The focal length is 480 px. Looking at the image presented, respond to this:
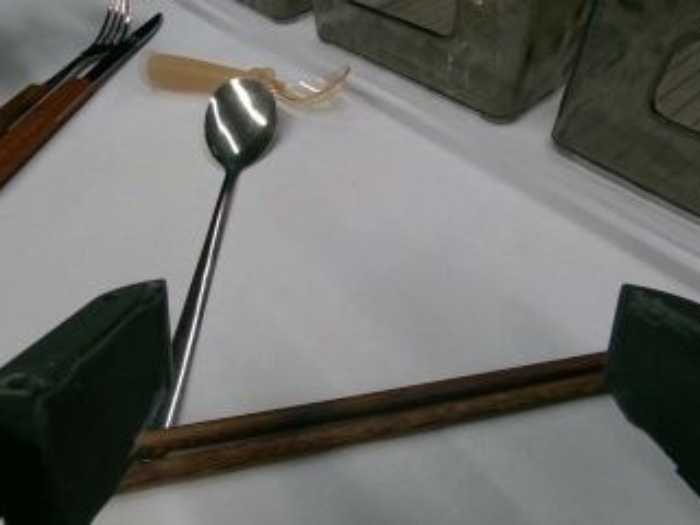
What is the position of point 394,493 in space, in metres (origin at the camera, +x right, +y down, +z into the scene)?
(0.012, 0.062, 0.128)

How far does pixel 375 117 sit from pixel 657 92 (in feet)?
0.400

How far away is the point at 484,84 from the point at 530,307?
0.376 ft

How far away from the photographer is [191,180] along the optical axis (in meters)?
0.222

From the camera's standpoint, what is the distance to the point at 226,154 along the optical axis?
0.735 ft

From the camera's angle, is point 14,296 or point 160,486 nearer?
point 160,486

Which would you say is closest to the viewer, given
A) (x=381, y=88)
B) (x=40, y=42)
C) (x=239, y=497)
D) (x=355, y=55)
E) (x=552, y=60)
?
(x=239, y=497)

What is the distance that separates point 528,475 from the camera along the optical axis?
12.8 centimetres

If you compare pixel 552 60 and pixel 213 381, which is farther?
pixel 552 60

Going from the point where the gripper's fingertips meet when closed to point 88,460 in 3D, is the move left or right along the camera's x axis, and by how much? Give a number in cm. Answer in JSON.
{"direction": "left", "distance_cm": 4.1}

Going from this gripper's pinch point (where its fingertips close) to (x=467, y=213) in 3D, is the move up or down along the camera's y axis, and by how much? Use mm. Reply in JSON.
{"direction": "up", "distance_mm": 26}

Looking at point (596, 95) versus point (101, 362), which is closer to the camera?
point (101, 362)

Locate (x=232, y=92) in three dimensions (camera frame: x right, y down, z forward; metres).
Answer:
(-0.058, -0.083, 0.232)

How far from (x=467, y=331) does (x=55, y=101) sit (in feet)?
0.845

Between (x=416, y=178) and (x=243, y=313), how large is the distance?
0.096 metres

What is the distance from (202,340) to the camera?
0.540 ft

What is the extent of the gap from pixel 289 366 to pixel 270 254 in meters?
0.051

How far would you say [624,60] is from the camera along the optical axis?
0.553ft

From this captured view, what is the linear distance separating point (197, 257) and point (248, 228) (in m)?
0.024

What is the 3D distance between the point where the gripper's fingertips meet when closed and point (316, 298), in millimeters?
63

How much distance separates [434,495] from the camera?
0.127 metres

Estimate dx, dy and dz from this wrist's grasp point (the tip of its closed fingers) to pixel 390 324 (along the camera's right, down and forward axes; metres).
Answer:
(0.008, 0.015, 0.050)

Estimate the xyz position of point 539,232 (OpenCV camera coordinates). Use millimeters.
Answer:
(72, -11, 183)

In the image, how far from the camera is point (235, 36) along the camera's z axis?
31.9 centimetres

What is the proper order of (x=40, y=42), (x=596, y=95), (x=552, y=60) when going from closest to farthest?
(x=596, y=95) → (x=552, y=60) → (x=40, y=42)

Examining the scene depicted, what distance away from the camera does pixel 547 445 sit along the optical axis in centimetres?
13.3

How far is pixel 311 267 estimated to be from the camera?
0.181m
